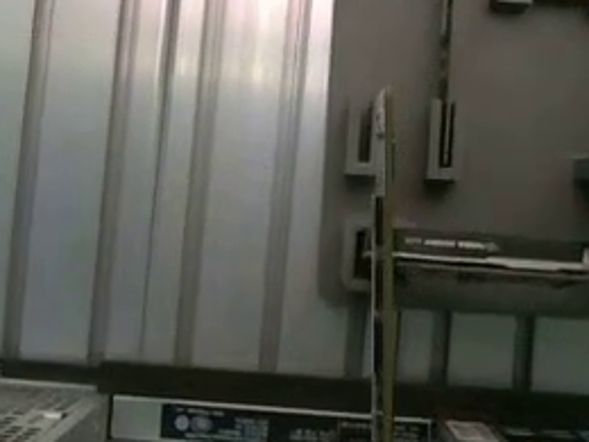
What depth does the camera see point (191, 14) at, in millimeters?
About 421 mm.
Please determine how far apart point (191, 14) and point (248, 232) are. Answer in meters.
Around 0.106 m, point to point.
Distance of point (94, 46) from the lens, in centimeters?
It's about 42.1 cm away.
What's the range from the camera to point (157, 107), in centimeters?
About 42.0 cm.
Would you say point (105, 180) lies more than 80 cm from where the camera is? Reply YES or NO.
NO
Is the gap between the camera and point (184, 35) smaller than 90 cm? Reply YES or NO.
YES
